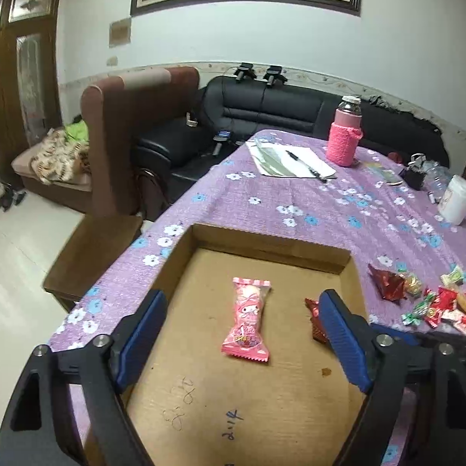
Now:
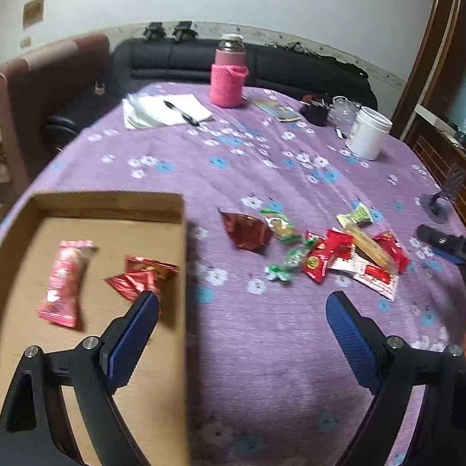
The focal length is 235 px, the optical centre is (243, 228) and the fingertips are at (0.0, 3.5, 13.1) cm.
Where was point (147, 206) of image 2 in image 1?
[317, 257]
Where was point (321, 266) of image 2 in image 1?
[437, 316]
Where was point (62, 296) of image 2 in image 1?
[255, 332]
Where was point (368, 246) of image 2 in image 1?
[465, 301]
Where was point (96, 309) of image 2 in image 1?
[285, 346]
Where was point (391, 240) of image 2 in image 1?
out of view
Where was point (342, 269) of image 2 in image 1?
[448, 318]
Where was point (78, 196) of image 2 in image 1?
[250, 237]
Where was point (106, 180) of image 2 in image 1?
[260, 223]
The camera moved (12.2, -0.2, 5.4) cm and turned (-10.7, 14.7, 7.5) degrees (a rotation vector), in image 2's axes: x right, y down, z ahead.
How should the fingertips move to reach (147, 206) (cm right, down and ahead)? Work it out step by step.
Match in image 1: (317, 257)
Lens distortion: too large to triangulate
Depth ~ 24.0 cm
Right of the camera ~ -10.4 cm
Down from the camera ~ -2.4 cm
From the fingertips = (right, down, depth) - fingertips = (-10.4, -2.4, 24.0) - (0.0, 3.5, 13.1) = (-10.4, -5.9, 10.9) cm
Between the fingers? no
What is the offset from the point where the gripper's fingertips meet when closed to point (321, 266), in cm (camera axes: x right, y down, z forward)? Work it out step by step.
Match in image 1: (437, 316)
Lens distortion: too large to triangulate
Depth ~ 24.0 cm
Right of the camera ~ 8.4 cm
Down from the camera ~ 4.1 cm
From the fingertips = (right, down, depth) - fingertips = (8.4, 4.1, 24.0) - (0.0, 3.5, 13.1) = (8.4, 0.6, 10.9) cm
Between the fingers? no
